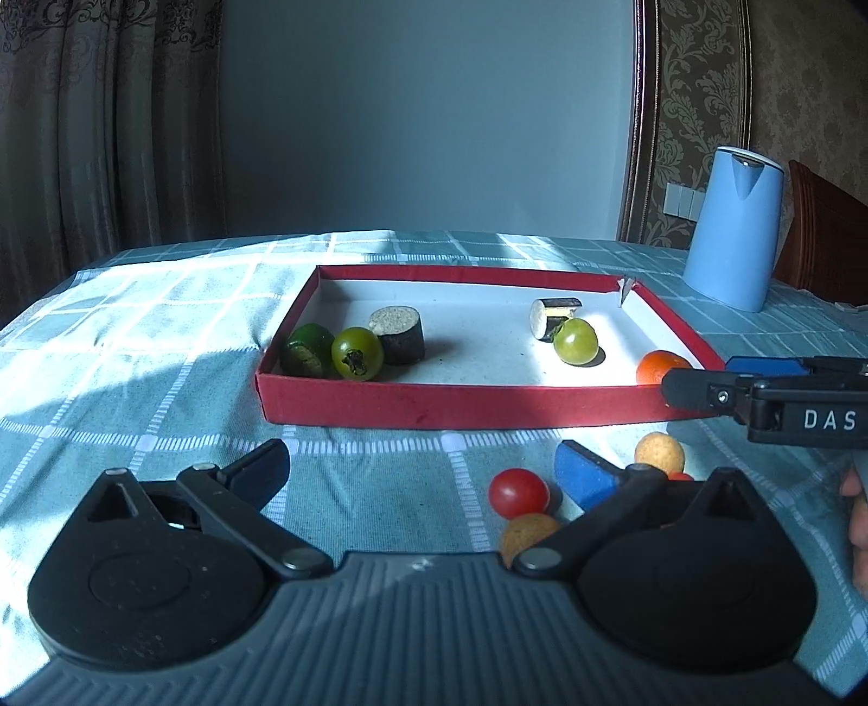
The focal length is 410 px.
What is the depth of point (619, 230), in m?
0.977
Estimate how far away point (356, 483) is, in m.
0.188
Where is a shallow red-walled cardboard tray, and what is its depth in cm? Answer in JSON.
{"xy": [456, 405], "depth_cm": 21.2}
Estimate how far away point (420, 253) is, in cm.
52.7
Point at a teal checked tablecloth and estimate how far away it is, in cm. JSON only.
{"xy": [163, 337], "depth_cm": 29.3}
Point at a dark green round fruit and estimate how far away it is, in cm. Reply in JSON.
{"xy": [308, 351], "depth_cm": 24.1}
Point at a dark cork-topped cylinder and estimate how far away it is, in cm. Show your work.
Pixel: (397, 334)
Edge pixels: (391, 305), (403, 365)
Apparent size = √((403 - 391)² + (365 - 305)²) = 61 px
Real size ≈ 4.2 cm
Distance from the camera = focal length · real size / apparent size = 410 · 4.2 / 61 = 28.2 cm
